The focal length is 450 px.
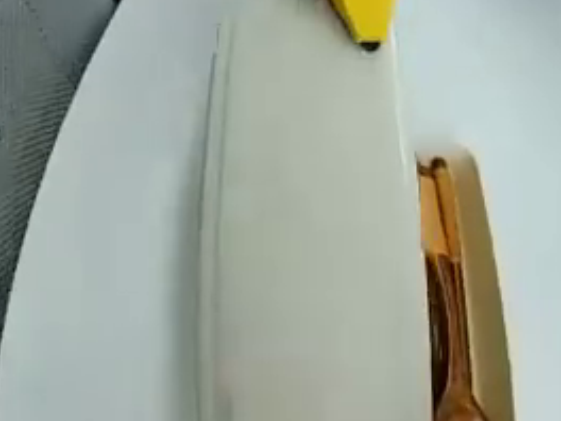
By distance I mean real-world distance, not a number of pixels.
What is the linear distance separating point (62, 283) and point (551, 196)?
0.925ft

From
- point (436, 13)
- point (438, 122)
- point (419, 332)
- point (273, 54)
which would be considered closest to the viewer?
point (419, 332)

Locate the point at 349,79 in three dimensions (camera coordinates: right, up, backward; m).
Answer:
(0.019, 0.037, -0.121)

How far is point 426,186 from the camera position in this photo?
0.722 feet

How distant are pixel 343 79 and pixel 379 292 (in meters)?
0.059

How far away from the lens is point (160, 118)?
0.750ft

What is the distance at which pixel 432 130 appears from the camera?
0.258 m

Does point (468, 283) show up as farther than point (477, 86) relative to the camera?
No

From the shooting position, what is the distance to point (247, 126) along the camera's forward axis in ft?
0.389

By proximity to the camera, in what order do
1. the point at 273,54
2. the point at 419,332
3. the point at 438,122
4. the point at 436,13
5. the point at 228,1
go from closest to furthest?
the point at 419,332 < the point at 273,54 < the point at 438,122 < the point at 228,1 < the point at 436,13

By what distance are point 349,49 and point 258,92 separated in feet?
0.096

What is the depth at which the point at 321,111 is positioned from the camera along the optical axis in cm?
11.8

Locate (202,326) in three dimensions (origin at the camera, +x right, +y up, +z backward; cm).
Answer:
(-1.9, -2.7, -10.4)

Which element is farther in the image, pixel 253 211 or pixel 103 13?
pixel 103 13

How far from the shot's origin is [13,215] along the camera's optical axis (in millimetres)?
208

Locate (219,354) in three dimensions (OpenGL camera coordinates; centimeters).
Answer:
(-1.4, -3.3, -10.0)

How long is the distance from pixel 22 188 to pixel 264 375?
187 millimetres

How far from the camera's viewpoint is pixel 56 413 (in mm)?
149

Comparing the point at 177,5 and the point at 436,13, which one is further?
the point at 436,13

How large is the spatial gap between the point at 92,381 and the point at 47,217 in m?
0.079

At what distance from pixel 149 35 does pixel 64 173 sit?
111mm

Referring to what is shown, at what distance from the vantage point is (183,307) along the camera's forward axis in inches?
7.12

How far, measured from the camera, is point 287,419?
93mm
